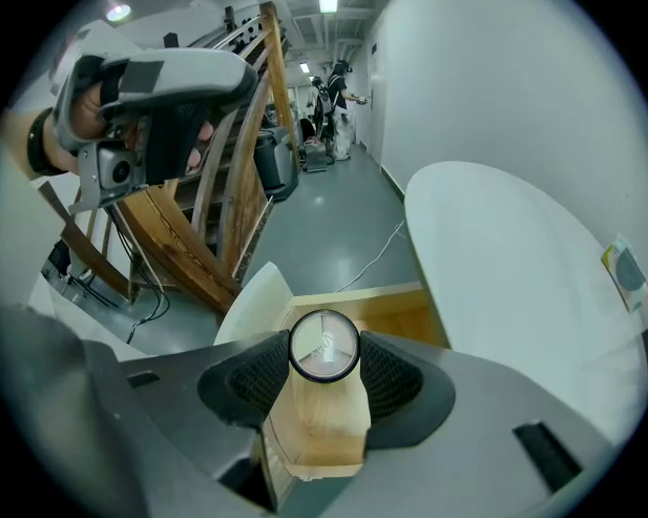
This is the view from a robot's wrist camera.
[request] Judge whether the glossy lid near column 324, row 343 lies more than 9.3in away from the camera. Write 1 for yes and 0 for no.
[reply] 0
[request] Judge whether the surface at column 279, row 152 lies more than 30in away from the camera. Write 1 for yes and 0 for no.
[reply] 1
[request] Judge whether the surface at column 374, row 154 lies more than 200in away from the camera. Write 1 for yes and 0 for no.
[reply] 0
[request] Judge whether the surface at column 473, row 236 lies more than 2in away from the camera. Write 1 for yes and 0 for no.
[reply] 1
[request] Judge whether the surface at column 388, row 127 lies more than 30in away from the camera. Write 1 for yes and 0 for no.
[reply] 1
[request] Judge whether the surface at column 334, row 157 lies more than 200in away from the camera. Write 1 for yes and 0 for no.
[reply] 0
